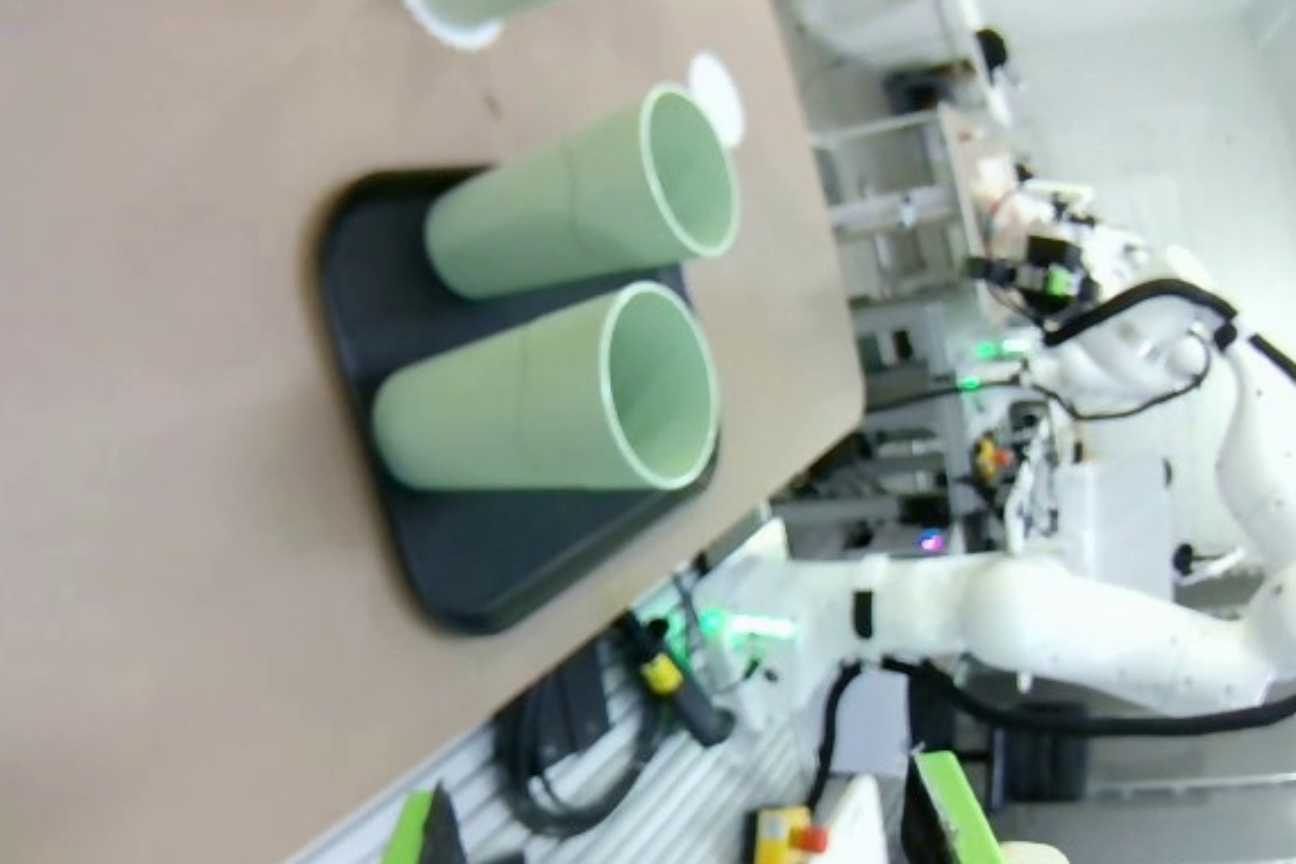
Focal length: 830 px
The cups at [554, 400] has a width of 0.076 m.
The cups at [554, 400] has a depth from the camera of 0.322 m.
